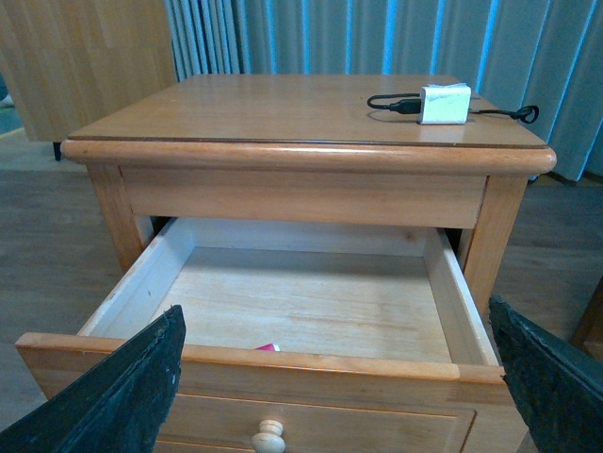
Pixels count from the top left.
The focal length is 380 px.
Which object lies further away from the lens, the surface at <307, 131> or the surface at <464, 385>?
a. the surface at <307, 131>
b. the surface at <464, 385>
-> a
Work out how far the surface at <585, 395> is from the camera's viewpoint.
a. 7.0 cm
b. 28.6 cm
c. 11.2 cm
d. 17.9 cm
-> a
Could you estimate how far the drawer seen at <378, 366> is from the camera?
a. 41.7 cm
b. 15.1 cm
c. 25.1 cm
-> c
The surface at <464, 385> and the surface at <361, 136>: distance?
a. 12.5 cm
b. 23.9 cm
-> b
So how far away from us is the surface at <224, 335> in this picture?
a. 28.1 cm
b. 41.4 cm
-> b
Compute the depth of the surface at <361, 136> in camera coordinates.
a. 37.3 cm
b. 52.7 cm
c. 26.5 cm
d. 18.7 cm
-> a
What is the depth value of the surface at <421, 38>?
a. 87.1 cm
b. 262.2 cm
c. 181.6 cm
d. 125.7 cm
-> d
